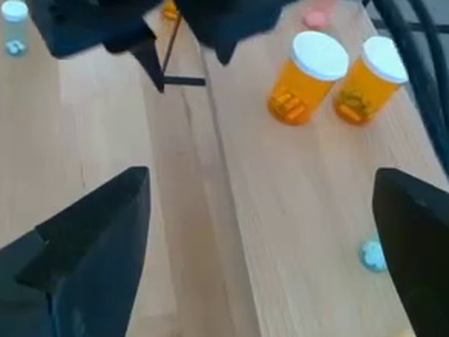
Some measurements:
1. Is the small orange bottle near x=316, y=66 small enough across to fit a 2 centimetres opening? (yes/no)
no
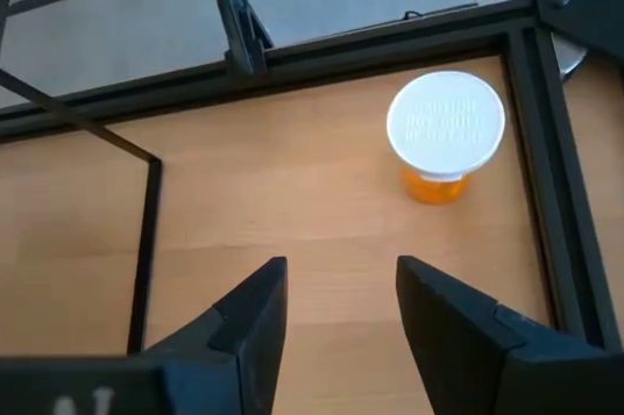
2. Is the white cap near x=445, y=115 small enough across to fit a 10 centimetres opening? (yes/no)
yes
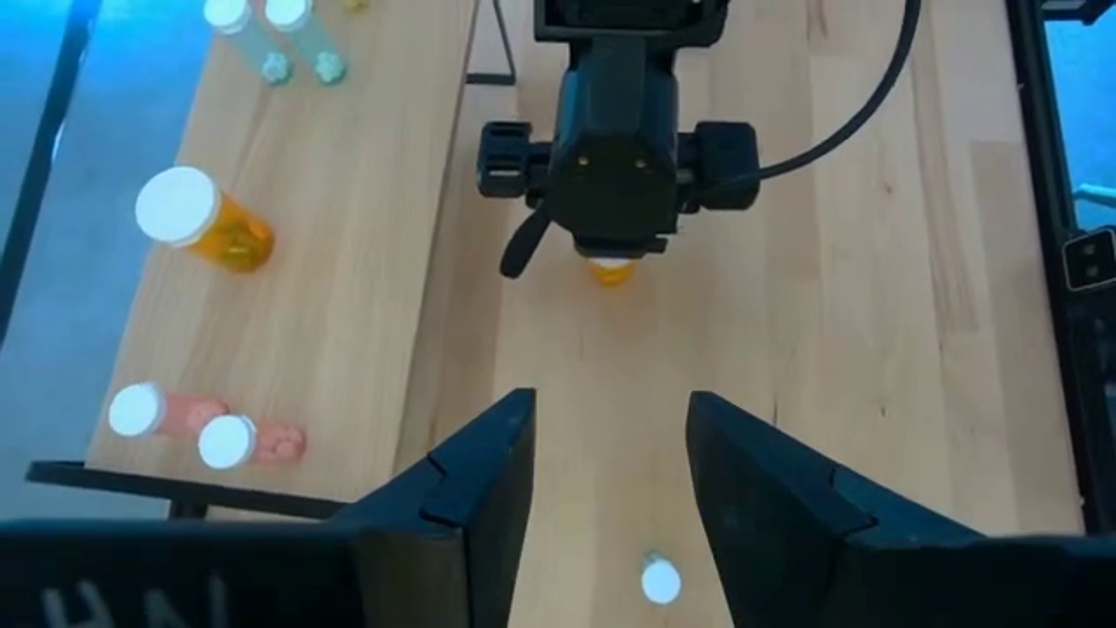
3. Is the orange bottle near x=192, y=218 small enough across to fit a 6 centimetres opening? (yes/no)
yes
